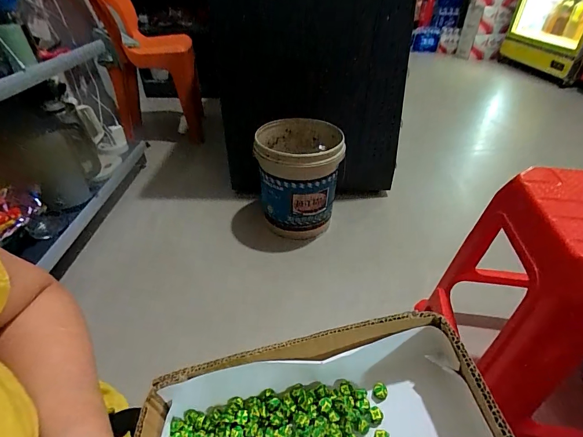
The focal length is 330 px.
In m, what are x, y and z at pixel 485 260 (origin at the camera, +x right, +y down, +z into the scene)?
(0.584, 0.127, 1.001)

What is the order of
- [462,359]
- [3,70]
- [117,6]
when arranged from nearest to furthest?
[462,359] < [3,70] < [117,6]

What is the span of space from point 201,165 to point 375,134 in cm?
92.3

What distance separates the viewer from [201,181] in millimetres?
1671

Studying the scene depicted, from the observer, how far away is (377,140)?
1168 millimetres

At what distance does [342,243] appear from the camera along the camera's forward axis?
1120 millimetres

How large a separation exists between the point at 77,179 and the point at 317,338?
109.8 centimetres

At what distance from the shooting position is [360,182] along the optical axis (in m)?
1.333

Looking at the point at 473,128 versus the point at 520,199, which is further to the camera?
the point at 473,128

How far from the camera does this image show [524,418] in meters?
0.537

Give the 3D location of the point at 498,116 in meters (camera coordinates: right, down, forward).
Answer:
(1.299, -0.638, 2.082)

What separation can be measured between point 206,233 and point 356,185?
24.24 inches

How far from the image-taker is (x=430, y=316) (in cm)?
29.5

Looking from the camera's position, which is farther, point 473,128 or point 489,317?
point 473,128

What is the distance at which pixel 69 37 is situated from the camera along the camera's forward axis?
50.47 inches

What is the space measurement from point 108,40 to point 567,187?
5.419 feet

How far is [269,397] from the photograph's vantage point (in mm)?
315

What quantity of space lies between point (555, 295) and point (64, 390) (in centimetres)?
56.3

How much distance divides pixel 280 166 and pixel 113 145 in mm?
904

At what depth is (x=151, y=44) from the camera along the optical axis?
1560 millimetres

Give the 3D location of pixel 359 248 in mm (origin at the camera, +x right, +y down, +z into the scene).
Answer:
(226, 102, 1111)

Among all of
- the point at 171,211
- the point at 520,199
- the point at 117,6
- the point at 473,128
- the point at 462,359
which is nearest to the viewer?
the point at 462,359
